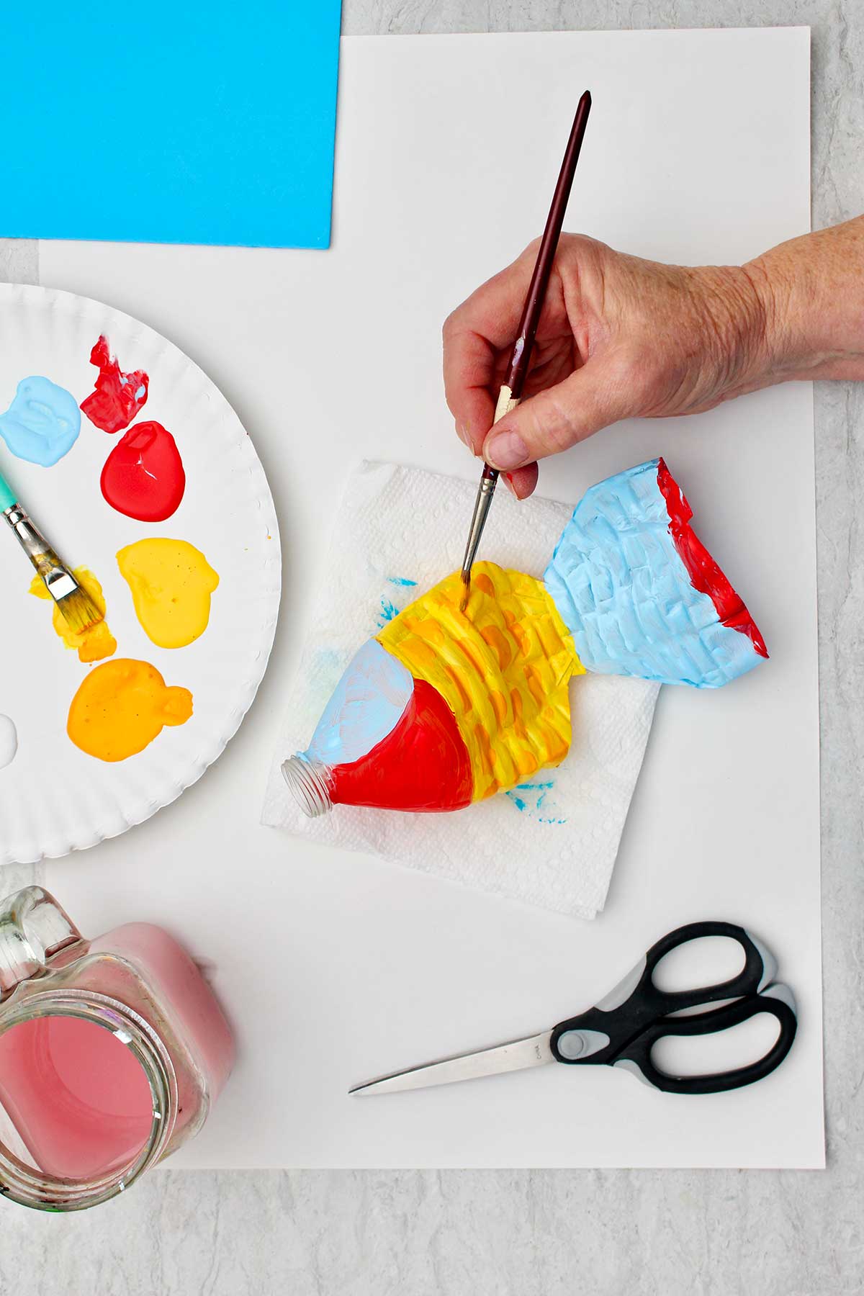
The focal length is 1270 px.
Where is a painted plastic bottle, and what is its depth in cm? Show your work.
Location: (523, 657)
Edges: (294, 793), (706, 552)
Span in the image = √((706 - 294)² + (793 - 552)²) = 477 px
True span ≈ 20.3 cm
Depth = focal length · true span / span in the image = 1270 · 20.3 / 477 = 54.0 cm
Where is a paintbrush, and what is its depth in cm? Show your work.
Location: (526, 332)
Edges: (460, 604), (588, 95)
Span in the image = √((588 - 460)² + (604 - 95)²) = 525 px
True span ≈ 20.3 cm
Depth = focal length · true span / span in the image = 1270 · 20.3 / 525 = 49.1 cm
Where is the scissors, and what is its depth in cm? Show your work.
Location: (638, 1027)
Edges: (354, 1093), (789, 991)
Span in the image = √((789 - 354)² + (1093 - 991)²) = 447 px
True span ≈ 19.9 cm
Depth = focal length · true span / span in the image = 1270 · 19.9 / 447 = 56.5 cm
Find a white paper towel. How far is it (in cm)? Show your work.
Location: (520, 821)
Edges: (356, 474), (574, 914)
Span in the image = √((574 - 356)² + (914 - 474)²) = 491 px
True span ≈ 22.0 cm
Depth = focal length · true span / span in the image = 1270 · 22.0 / 491 = 56.9 cm
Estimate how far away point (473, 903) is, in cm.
57.6
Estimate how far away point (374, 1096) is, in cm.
57.5
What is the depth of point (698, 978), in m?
0.577
